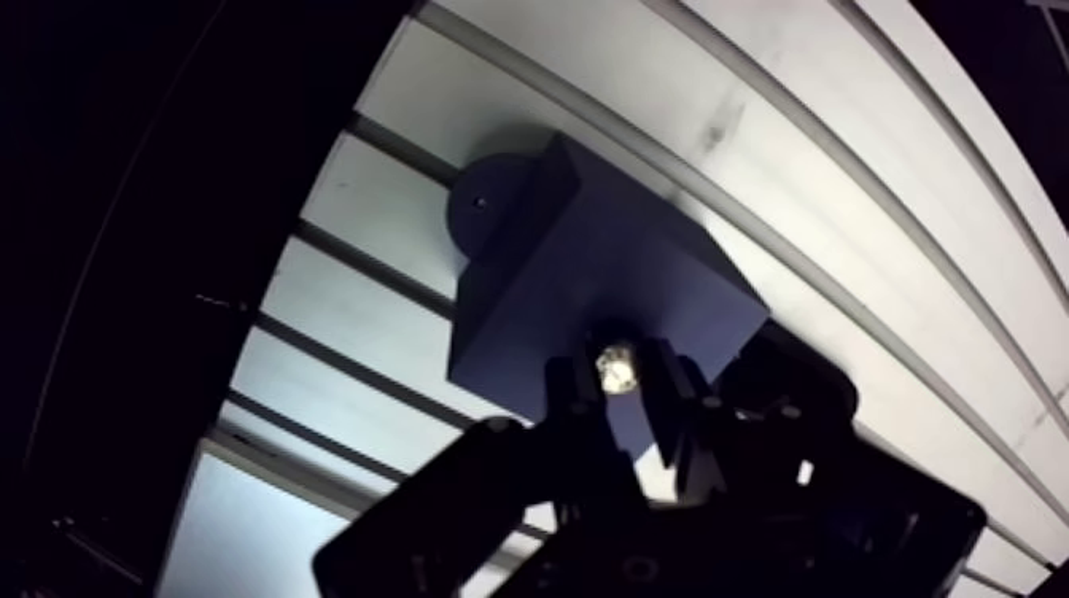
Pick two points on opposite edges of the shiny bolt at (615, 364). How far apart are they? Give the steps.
Actual size ≈ 1.4 cm
Endpoints: (611, 345), (621, 393)
Size in the image = √((621 − 611)² + (393 − 345)²) = 49 px
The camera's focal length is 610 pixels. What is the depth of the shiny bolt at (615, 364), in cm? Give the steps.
Distance = focal length × actual size ÷ size in the image = 610 × 1.4 ÷ 49 = 17.4 cm
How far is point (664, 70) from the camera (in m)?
0.210
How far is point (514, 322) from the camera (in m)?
0.178
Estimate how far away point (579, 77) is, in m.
0.212
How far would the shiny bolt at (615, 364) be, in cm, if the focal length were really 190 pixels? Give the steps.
Distance = focal length × actual size ÷ size in the image = 190 × 1.4 ÷ 49 = 5.4 cm
